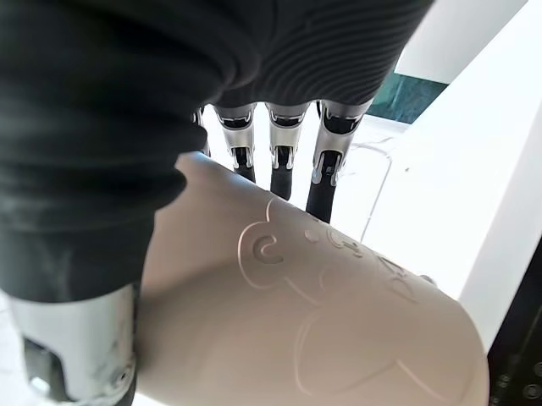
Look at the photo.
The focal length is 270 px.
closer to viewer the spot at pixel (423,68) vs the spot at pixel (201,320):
spot at pixel (201,320)
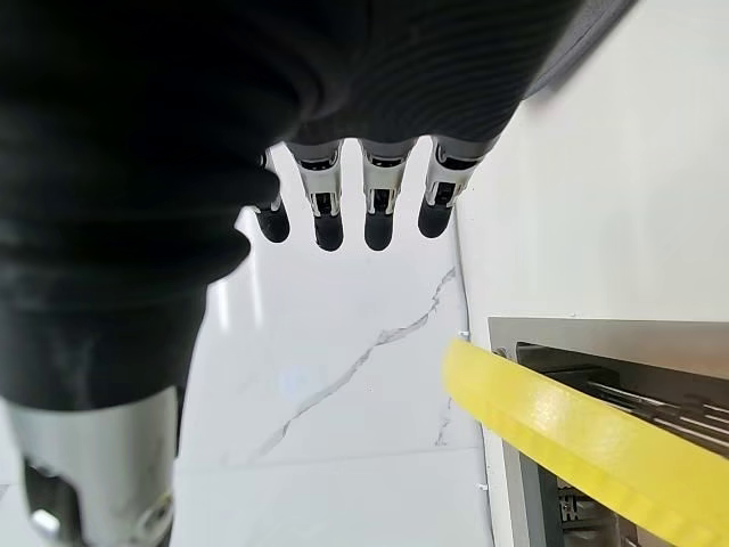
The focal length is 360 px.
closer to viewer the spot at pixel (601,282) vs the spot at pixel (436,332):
spot at pixel (601,282)
